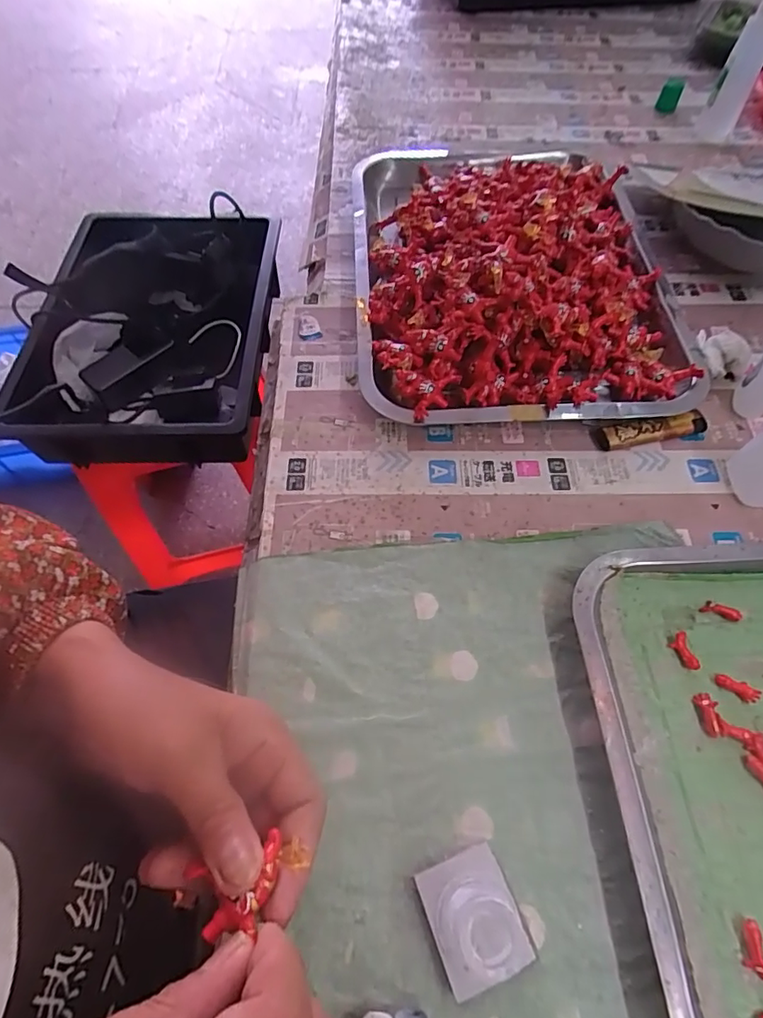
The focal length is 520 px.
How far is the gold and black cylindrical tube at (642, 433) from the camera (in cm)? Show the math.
Opposite edges: (593, 440), (706, 421)
True size ≈ 8.5 cm
Size in pixels = √((706 − 593)² + (440 − 421)²) = 115 px
Depth = focal length × true size / size in pixels = 520 × 8.5 / 115 = 38.4 cm
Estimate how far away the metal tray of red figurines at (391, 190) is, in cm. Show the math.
Opposite edges: (357, 378), (710, 380)
True size ≈ 30.2 cm
Size in pixels = √((710 − 357)² + (380 − 378)²) = 353 px
Depth = focal length × true size / size in pixels = 520 × 30.2 / 353 = 44.5 cm
